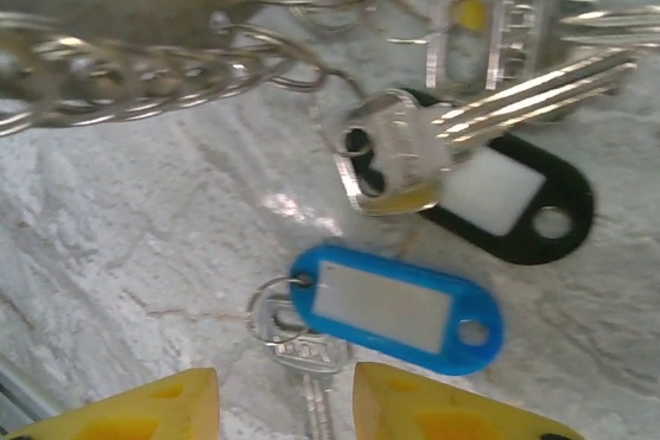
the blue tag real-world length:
4.9 cm
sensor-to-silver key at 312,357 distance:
12.1 cm
